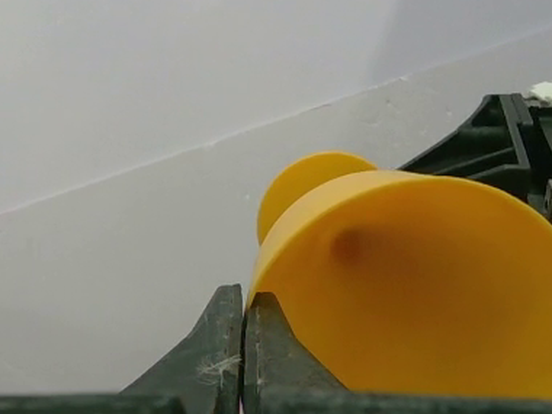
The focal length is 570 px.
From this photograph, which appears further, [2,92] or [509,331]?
[2,92]

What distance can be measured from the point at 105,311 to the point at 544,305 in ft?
1.209

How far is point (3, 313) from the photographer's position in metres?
0.417

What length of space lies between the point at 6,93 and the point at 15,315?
0.177 metres

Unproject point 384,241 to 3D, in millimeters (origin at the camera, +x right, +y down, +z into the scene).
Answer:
(33, 11, 175)

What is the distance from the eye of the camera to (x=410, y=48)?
1.918 ft

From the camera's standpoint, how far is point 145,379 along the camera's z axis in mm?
84

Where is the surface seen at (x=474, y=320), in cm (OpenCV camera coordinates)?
(5.4, 3.1, 15.7)

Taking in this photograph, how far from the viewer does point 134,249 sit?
1.509 ft

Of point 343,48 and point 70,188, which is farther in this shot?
point 343,48

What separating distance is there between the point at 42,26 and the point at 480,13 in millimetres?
440

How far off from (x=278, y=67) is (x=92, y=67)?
0.546 feet

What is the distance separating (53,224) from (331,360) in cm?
33.7

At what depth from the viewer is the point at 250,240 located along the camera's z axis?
0.494 metres

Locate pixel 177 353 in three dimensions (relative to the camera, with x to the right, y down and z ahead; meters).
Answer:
(-0.017, 0.025, 0.097)

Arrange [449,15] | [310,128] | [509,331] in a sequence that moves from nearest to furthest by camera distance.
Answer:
1. [509,331]
2. [310,128]
3. [449,15]

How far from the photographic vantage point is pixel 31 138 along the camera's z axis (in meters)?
0.449

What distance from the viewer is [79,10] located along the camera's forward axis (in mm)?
480

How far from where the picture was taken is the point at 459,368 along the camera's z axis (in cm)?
15.7

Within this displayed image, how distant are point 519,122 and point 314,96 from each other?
0.979 feet

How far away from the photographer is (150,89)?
48.9 centimetres

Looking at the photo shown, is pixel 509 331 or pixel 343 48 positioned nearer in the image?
pixel 509 331

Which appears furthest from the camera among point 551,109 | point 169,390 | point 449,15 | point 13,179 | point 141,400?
point 449,15
